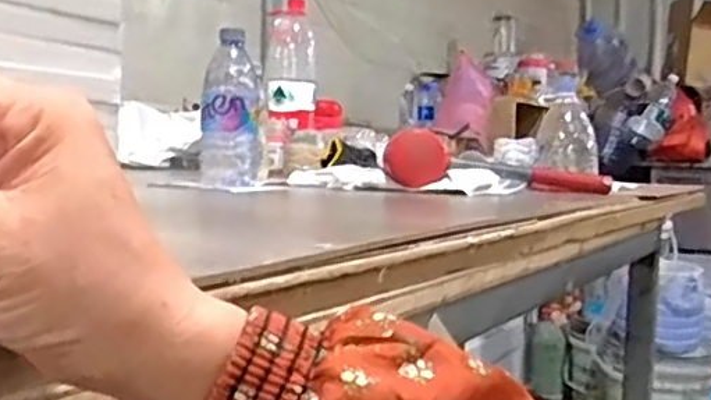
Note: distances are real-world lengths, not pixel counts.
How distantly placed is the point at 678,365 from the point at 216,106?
5.086 feet

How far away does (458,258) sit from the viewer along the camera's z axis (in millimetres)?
545

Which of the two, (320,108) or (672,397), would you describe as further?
(672,397)

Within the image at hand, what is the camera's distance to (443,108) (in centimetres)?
250.1

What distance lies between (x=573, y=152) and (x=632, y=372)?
34.9cm

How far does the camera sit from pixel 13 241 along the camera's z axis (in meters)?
0.209

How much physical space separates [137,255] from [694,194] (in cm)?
124.6

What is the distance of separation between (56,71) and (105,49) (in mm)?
28

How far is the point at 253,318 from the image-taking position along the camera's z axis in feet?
0.802

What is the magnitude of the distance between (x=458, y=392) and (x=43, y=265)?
126 mm

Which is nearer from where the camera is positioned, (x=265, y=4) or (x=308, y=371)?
(x=308, y=371)

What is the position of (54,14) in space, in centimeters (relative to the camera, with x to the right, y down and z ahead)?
(-12.7, -7.9, 34.0)

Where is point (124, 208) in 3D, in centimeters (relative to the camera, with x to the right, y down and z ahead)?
(-6.6, 0.2, 23.0)

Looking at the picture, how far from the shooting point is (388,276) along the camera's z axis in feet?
1.537

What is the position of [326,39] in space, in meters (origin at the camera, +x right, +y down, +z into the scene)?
(-0.093, -0.511, 2.518)

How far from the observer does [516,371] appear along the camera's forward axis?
2600 millimetres

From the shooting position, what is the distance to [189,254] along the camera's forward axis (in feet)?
3.067

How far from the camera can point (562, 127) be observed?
1.260 metres

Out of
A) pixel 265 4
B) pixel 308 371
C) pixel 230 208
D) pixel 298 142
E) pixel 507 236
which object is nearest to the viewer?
pixel 308 371

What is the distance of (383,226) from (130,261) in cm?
70.3

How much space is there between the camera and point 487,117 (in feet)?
8.064

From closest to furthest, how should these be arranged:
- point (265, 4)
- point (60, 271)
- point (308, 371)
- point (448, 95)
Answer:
point (60, 271), point (308, 371), point (265, 4), point (448, 95)
